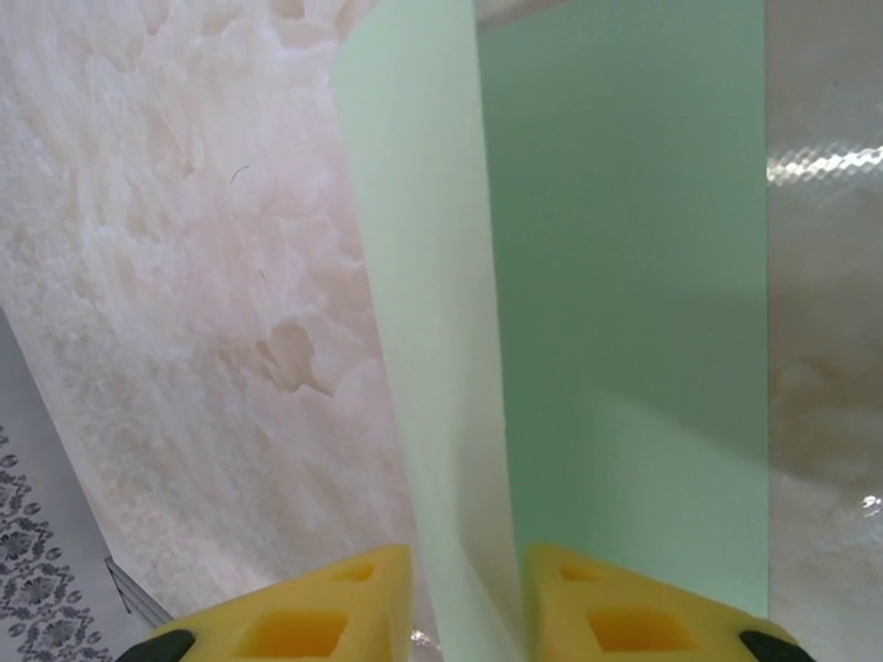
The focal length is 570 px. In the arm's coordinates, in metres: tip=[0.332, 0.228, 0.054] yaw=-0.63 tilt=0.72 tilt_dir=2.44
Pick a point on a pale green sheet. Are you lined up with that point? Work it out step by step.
Pale green sheet: pixel (625, 105)
Spot straight below the gripper: (584, 472)
Offset right in the image ~ 0.000 m
Offset up in the image ~ 0.069 m
Image right, in the arm's axes = (cos(yaw), sin(yaw)) = (cos(-0.63), sin(-0.63)) = (0.808, -0.589)
Image up, in the arm's axes = (-sin(yaw), cos(yaw)) = (0.589, 0.808)
Move = offset right * image right + offset up * image up = 0.000 * (0.808, -0.589) + 0.069 * (0.589, 0.808) = (0.041, 0.056) m
New position = tip + move = (0.332, 0.228) + (0.041, 0.056) = (0.373, 0.284) m
Length of the move = sqrt(0.041**2 + 0.056**2) = 0.069 m
Lined up (within 0.02 m)? 0.069 >= 0.02, so no
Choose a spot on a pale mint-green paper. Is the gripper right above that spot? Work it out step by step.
Pale mint-green paper: pixel (404, 79)
Spot straight below the gripper: (584, 472)
Offset right in the image ~ -0.049 m
Offset up in the image ~ 0.076 m
Image right, in the arm's axes = (cos(yaw), sin(yaw)) = (cos(-0.63), sin(-0.63)) = (0.808, -0.589)
Image up, in the arm's axes = (-sin(yaw), cos(yaw)) = (0.589, 0.808)
Move = offset right * image right + offset up * image up = -0.049 * (0.808, -0.589) + 0.076 * (0.589, 0.808) = (0.005, 0.090) m
New position = tip + move = (0.332, 0.228) + (0.005, 0.090) = (0.337, 0.318) m
Length of the move = sqrt(0.005**2 + 0.090**2) = 0.090 m
Lined up (within 0.02 m)? 0.090 >= 0.02, so no
